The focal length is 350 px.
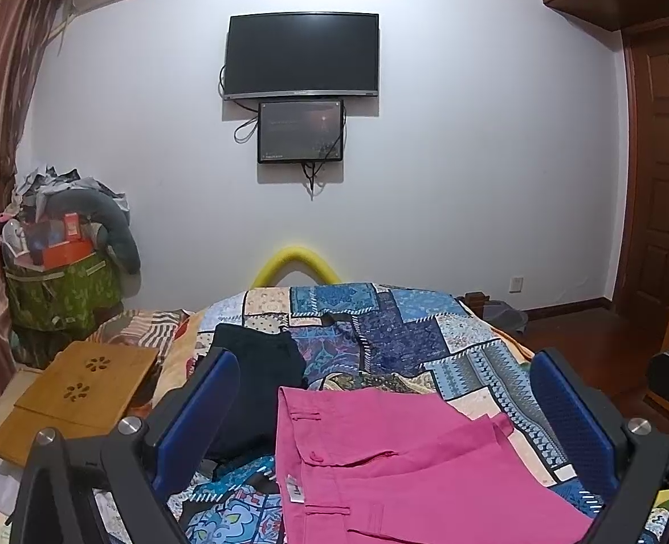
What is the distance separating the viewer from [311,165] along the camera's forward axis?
1.65m

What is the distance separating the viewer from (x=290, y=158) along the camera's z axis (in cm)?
155.6

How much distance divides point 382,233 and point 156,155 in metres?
1.25

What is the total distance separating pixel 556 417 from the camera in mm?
87

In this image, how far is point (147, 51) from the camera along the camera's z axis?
1.39m

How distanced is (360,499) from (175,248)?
166.3cm

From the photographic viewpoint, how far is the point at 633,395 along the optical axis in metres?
1.12

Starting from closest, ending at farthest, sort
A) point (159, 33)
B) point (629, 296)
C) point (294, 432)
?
1. point (294, 432)
2. point (159, 33)
3. point (629, 296)

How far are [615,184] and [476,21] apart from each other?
1.47 meters

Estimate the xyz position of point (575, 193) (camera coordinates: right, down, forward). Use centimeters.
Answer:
(151.4, -49.1, 179.0)

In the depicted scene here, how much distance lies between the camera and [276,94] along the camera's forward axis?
1.47 m

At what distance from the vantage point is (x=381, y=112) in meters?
1.59

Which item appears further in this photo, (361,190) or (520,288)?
(520,288)

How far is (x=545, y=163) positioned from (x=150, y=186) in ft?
7.28

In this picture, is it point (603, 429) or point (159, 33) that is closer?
point (603, 429)

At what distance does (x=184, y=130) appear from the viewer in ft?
5.06

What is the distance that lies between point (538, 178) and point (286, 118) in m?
1.45

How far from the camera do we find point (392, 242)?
1.79 m

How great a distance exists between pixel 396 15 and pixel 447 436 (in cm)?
185.2

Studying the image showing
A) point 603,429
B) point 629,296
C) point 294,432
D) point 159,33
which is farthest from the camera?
point 629,296

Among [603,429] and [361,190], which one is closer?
[603,429]

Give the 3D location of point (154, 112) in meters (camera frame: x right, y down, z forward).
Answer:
(-0.959, -0.787, 1.497)

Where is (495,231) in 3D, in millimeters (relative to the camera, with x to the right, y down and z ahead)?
(907, -224, 1824)
